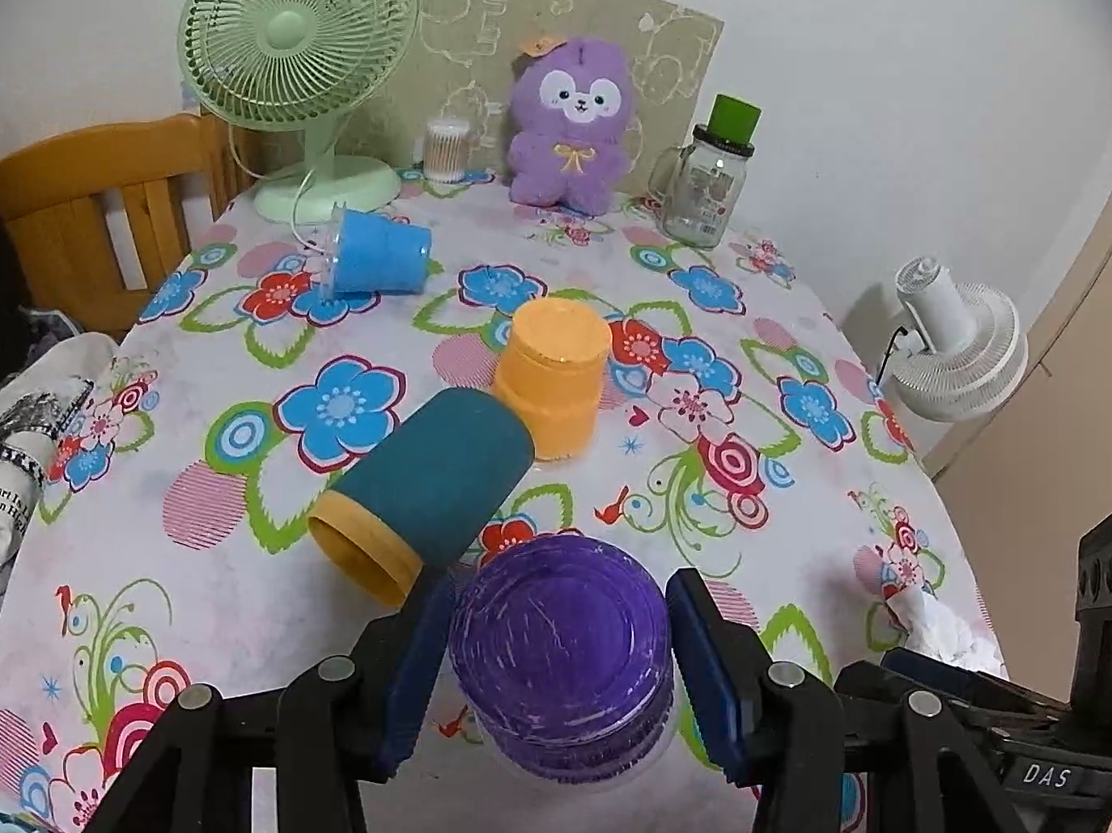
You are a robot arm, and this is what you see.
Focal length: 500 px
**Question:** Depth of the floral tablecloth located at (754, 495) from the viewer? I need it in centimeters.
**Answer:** 31.1 centimeters

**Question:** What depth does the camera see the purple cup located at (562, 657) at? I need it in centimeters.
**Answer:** 9.8 centimeters

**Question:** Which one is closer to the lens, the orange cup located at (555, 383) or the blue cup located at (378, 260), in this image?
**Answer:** The orange cup

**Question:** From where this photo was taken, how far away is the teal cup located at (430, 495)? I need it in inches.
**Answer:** 8.1 inches

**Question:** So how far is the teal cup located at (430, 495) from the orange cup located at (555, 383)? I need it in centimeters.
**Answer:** 8.5 centimeters

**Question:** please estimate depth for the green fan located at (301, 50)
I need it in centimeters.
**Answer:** 26.7 centimeters

